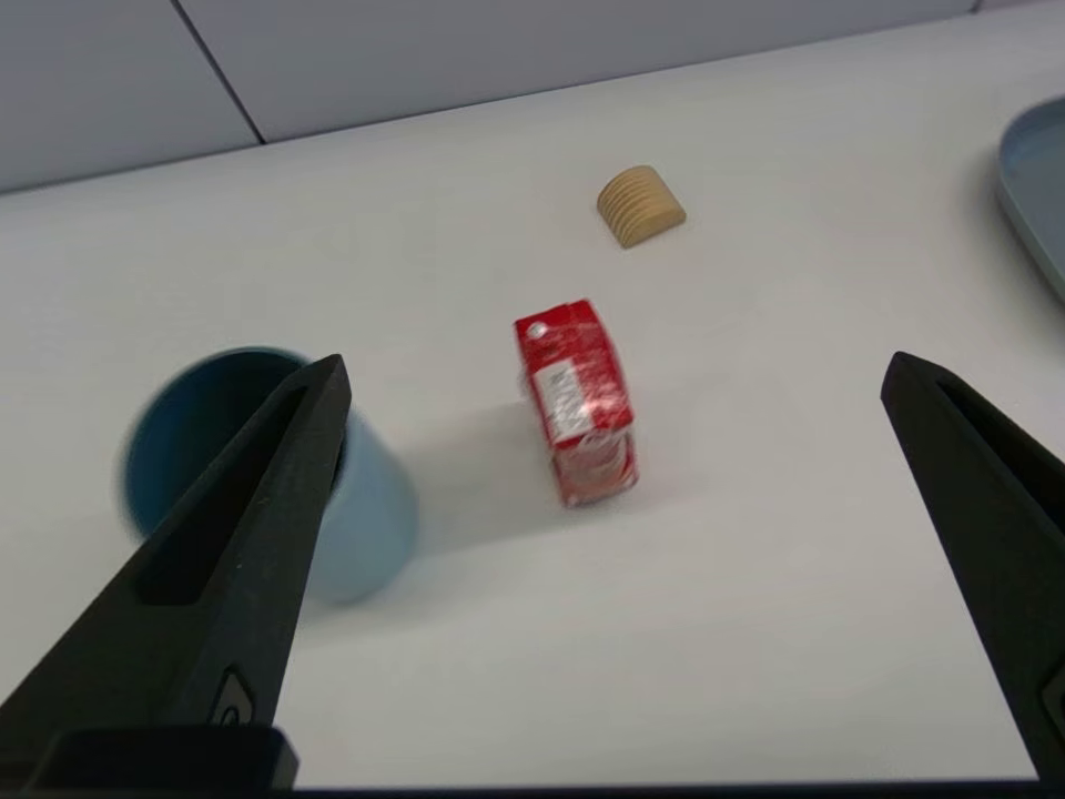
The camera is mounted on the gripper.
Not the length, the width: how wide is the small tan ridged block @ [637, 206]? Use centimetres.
3.5 cm
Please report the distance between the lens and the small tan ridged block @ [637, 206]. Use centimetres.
35.3 cm
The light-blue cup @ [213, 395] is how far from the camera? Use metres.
0.235 m
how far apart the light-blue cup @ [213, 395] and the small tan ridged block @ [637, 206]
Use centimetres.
21.3 cm
